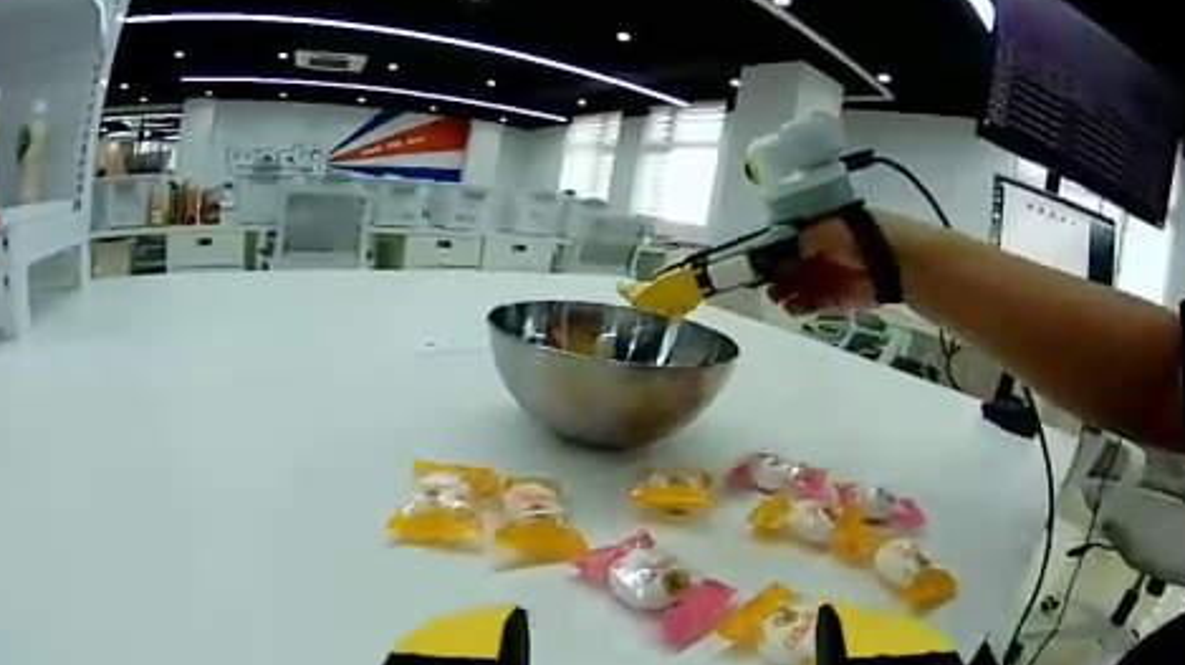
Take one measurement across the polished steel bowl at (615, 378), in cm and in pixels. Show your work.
Real span ~ 15.5 cm
Opposite edges: (499, 365), (720, 387)
Span in the image = sqrt((720 - 499)**2 + (387 - 365)**2) = 222 px
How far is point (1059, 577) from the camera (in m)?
1.400
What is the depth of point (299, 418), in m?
0.344
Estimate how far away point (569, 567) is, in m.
0.261
